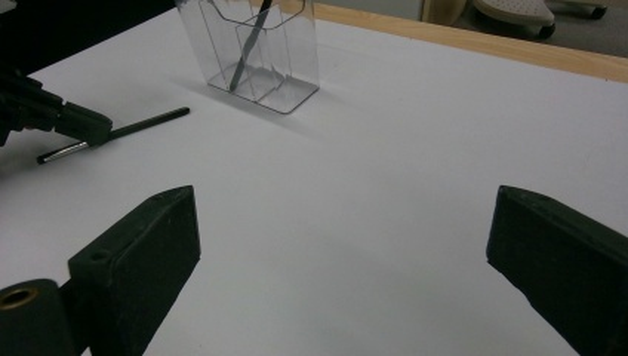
Find out if the organizer at pixel (255, 57) is farther than 20 centimetres from the camera
Write 1 for yes and 0 for no.
Answer:
1
Tell me if the surface at (288, 155) is nearer to the camera than 20 centimetres. Write 1 for yes and 0 for no.
Answer:
0
I want the one farther from the camera, the surface at (393, 192) or the black pen at pixel (144, 123).
Answer:
black pen at pixel (144, 123)
Can you tell me whether the surface at (517, 36) or the surface at (194, 163) is closer to the camera?
Answer:
surface at (194, 163)
How far off is the surface at (123, 232) from whoever took this picture in centimetres? Number only.
Answer:
6.8
Give the depth of the surface at (305, 24) relative to the camera. Measure in centimetres. Number only.
Answer:
28.2
50 centimetres — is the surface at (119, 122) closer than that to the camera? Write 1 for yes and 0 for no.
Answer:
1
